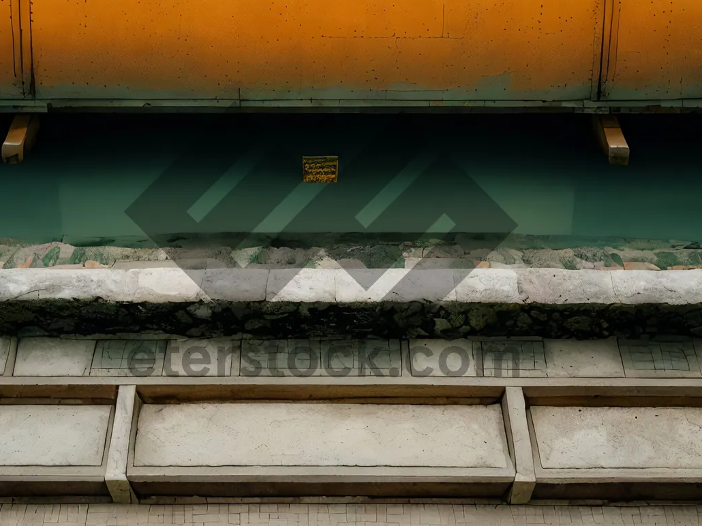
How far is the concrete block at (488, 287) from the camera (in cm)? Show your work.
Endpoints: (455, 289), (518, 290)
True span ≈ 34.4 cm
Span in the image = √((518 - 455)² + (290 - 289)²) = 63 px
Focal length ≈ 940 px
Distance from the camera = focal length × true span / span in the image = 940 × 34.4 / 63 = 513.3 cm
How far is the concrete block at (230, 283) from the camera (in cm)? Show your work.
Endpoints: (200, 284), (266, 286)
True span ≈ 36.2 cm
Span in the image = √((266 - 200)² + (286 - 284)²) = 66 px
Distance from the camera = focal length × true span / span in the image = 940 × 36.2 / 66 = 515.6 cm
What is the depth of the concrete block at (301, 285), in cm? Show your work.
Endpoints: (267, 285), (335, 285)
True span ≈ 37.5 cm
Span in the image = 335 - 267 = 68 px
Distance from the camera = focal length × true span / span in the image = 940 × 37.5 / 68 = 518.4 cm
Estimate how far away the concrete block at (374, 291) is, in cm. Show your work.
Endpoints: (335, 273), (407, 272)
True span ≈ 40.0 cm
Span in the image = √((407 - 335)² + (273 - 272)²) = 72 px
Distance from the camera = focal length × true span / span in the image = 940 × 40.0 / 72 = 522.2 cm
